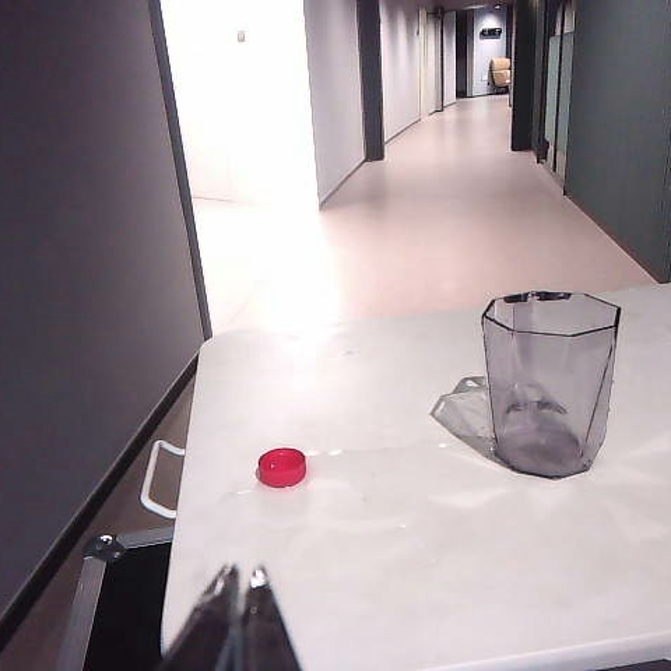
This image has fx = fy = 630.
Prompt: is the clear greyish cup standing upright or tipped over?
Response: standing upright

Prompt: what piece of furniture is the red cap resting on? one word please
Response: table

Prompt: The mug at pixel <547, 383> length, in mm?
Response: Best guess, 121mm.

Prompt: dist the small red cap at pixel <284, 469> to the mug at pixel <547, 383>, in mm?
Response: ~182mm

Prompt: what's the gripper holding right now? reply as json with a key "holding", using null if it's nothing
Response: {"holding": null}

